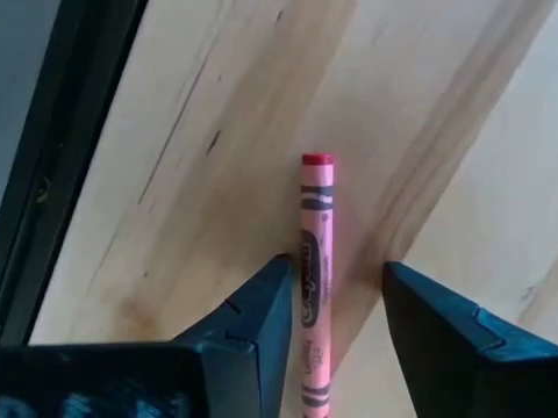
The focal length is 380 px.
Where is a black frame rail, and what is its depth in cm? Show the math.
Position in the image: (61, 173)
Edges: (13, 162), (81, 185)
Size in the image = √((81 − 13)² + (185 − 162)²) = 72 px
True size ≈ 2.2 cm
Distance = focal length × true size ÷ size in the image = 380 × 2.2 ÷ 72 = 11.6 cm
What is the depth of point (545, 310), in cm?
10.8
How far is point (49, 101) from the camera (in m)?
0.106
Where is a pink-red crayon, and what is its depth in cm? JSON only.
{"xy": [316, 233], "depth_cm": 10.3}
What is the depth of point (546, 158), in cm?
9.9
